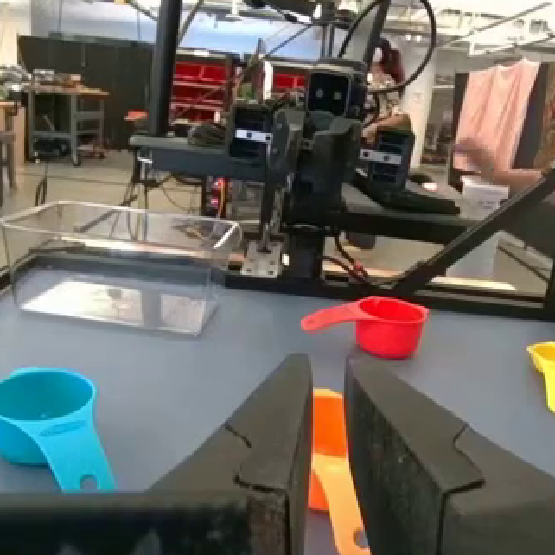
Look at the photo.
Input: Robot, how far forward along the tool axis is the light blue handle at pixel (68, 440) from your fingertips?
Output: Roughly 193mm.
Input: Estimate how much forward motion is left before the fingertips draw level with the orange measuring cup at pixel (332, 498).
Output: 177mm.
Input: How far does the hand need to go straight ahead to be even with the blue measuring cup at pixel (37, 405)?
Output: About 256mm.
